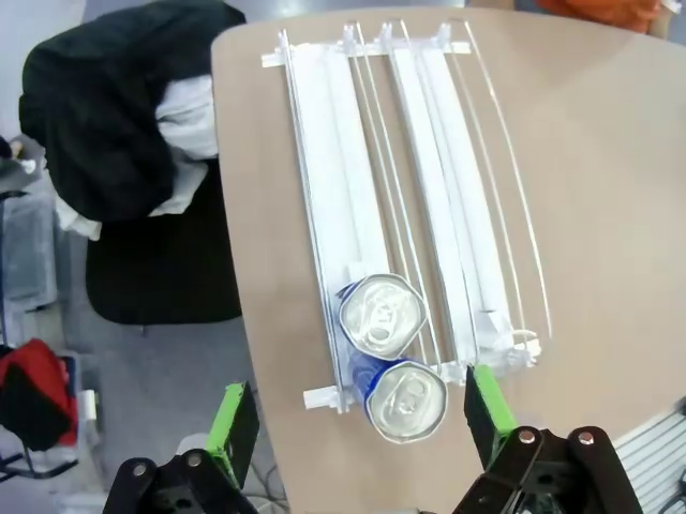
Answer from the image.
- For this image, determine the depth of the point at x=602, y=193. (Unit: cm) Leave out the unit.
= 40.9
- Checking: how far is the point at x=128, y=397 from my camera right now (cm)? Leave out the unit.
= 117.3
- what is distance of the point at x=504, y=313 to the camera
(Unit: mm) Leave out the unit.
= 375
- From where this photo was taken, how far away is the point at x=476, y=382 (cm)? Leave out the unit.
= 12.7
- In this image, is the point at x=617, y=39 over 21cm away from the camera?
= yes
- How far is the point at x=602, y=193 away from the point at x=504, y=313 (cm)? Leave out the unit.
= 21.7
